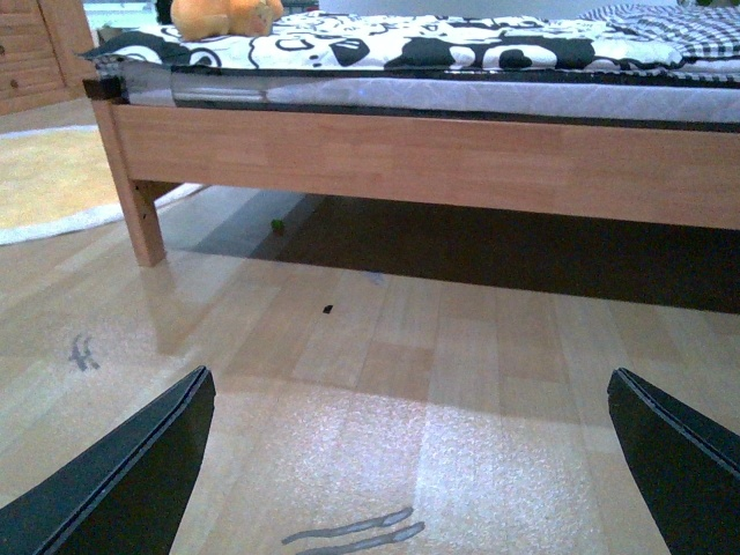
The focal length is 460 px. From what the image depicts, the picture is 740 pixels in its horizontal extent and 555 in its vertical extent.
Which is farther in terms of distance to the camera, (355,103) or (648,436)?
(355,103)

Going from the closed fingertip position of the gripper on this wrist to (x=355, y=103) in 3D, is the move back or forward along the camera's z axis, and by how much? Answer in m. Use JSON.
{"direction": "forward", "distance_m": 0.795}

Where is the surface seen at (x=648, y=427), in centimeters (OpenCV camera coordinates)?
(5.3, 2.8, 8.7)

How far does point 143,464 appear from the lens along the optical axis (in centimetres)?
7.4

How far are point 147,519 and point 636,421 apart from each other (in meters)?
0.092

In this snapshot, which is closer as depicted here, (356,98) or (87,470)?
(87,470)

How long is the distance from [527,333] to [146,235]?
3.049 feet

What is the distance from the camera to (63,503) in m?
0.063

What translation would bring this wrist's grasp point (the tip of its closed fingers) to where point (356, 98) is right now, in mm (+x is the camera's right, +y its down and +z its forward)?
(-34, -379, 789)

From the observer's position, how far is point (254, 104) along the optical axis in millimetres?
938

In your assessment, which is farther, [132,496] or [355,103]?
[355,103]

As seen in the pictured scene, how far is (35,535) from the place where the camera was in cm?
5.8

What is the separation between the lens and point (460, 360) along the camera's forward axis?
881mm

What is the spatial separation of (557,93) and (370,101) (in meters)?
0.341

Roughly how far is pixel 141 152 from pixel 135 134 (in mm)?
38

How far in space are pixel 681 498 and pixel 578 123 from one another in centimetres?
87.6

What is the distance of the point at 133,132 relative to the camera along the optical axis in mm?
1004

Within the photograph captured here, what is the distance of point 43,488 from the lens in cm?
6.6

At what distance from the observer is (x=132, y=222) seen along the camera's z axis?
1.117 metres

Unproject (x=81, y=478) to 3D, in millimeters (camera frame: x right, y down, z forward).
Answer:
(-43, 29, 67)

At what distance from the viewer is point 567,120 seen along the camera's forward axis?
0.831 m

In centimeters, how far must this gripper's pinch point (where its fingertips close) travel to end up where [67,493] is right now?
6.3

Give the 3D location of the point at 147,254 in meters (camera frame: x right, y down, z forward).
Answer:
(-0.559, -0.070, 1.150)

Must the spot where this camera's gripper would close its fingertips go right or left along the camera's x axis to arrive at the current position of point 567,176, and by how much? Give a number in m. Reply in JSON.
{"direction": "right", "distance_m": 0.358}
